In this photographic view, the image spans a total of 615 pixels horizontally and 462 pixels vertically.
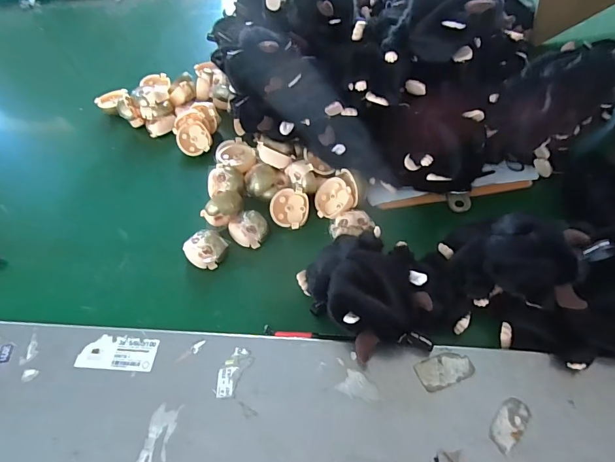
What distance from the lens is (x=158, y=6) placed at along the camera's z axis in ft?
2.834

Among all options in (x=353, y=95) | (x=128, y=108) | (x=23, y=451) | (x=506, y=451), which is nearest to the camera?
(x=506, y=451)

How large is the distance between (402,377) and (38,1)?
112.5 cm

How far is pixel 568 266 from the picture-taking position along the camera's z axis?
34.1cm

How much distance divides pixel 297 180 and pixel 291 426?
0.278 metres

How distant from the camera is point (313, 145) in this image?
0.479 metres

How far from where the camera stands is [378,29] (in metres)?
0.429

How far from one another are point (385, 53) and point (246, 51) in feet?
0.496

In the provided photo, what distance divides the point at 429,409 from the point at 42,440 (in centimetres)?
34.1

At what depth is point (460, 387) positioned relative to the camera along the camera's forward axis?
341 mm

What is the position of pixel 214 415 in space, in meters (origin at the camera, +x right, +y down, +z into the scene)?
(-0.082, 0.162, 0.345)

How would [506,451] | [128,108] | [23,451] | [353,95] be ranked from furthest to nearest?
1. [128,108]
2. [353,95]
3. [23,451]
4. [506,451]

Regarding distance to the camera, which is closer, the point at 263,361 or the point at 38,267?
the point at 263,361

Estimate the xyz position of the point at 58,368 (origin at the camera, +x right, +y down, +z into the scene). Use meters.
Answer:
(-0.244, 0.135, 0.385)

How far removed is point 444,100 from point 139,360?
0.430m

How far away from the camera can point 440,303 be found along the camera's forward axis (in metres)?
0.402

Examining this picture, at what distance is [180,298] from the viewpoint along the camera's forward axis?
45.2 cm

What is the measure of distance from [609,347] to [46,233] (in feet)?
2.008

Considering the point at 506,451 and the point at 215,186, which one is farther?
the point at 215,186

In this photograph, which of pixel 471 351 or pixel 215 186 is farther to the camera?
pixel 215 186

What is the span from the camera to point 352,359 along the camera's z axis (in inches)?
14.36

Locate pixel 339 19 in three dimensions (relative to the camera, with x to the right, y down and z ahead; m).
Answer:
(0.036, -0.236, 0.439)

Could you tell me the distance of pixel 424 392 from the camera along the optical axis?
34.1 cm
